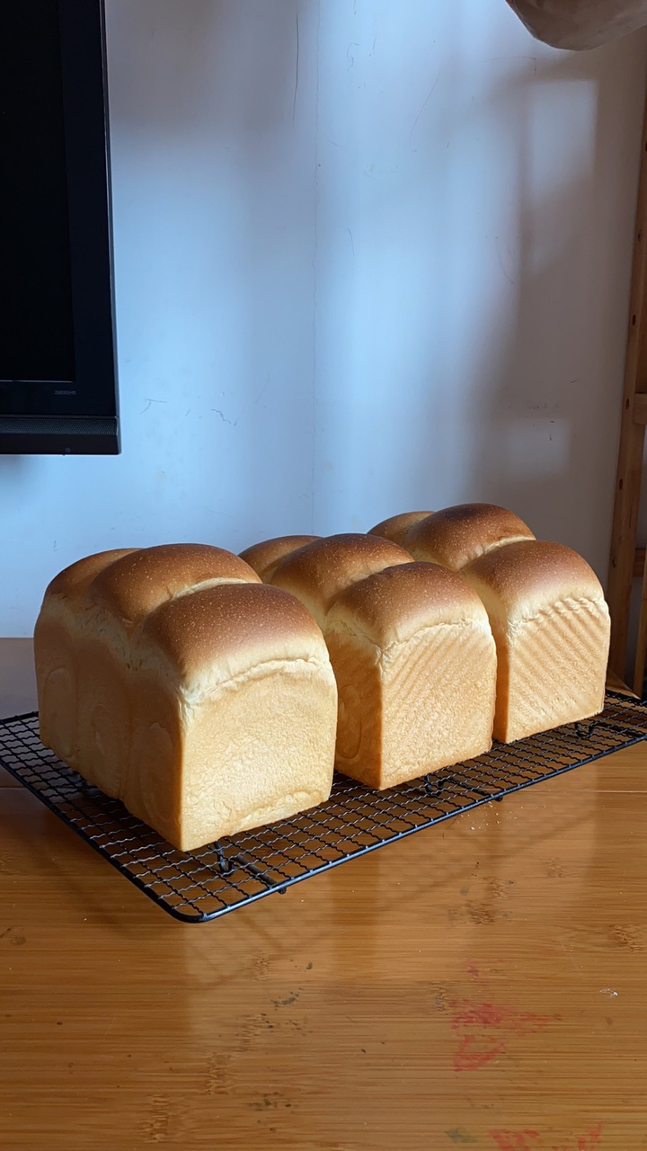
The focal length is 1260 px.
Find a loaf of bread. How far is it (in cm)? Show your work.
Position in the image: (187, 690)
Edge pixels: (51, 584), (324, 798)
Apparent size = √((324 - 51)² + (798 - 584)²) = 347 px
Physical size ≈ 21.0 cm
Distance = focal length × physical size / apparent size = 1260 × 21.0 / 347 = 76.3 cm
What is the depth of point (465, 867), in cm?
76.8
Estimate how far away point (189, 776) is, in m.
0.72
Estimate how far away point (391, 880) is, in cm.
75.4
